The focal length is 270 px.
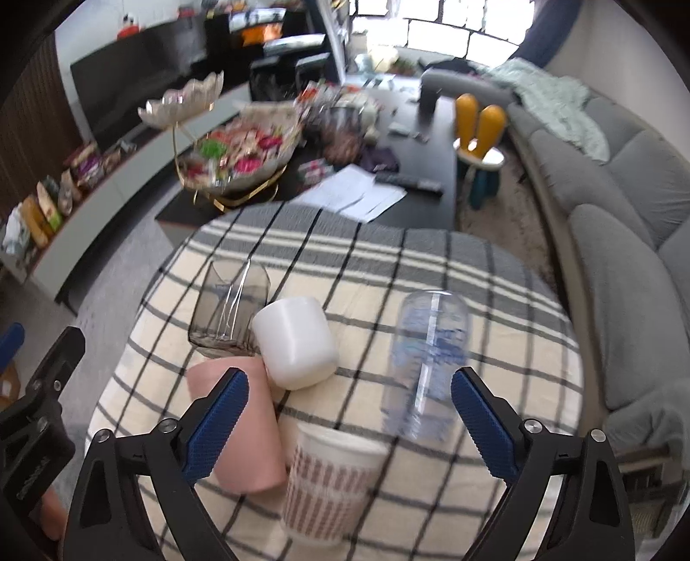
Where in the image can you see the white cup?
(298,342)

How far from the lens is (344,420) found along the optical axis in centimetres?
22.7

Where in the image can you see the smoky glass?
[229, 308]

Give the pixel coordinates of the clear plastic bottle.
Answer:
[424,362]

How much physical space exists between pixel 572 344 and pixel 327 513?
33.8 centimetres

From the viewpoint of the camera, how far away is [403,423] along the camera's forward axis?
0.191 m

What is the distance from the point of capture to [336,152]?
575 mm

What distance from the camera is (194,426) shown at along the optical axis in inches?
2.59

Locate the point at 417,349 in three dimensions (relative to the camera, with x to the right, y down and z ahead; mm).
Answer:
(55, 42, 204)

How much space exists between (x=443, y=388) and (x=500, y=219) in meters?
1.210

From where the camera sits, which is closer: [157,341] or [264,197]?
[157,341]

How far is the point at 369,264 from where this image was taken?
31.6 centimetres

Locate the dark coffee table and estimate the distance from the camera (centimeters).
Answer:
(426, 141), 70.1 centimeters

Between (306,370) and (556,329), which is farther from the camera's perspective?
(556,329)

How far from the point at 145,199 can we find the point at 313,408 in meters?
1.659

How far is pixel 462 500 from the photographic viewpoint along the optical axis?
0.178m

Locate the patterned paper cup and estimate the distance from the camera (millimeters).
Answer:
[328, 483], 147 millimeters

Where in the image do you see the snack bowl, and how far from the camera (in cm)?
[242, 150], 48.2 cm

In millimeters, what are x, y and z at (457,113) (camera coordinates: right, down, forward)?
(450, -759, 837)

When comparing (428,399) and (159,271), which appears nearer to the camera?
(428,399)

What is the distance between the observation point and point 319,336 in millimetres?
215

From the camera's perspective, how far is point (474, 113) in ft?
2.622

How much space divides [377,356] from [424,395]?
0.078 m
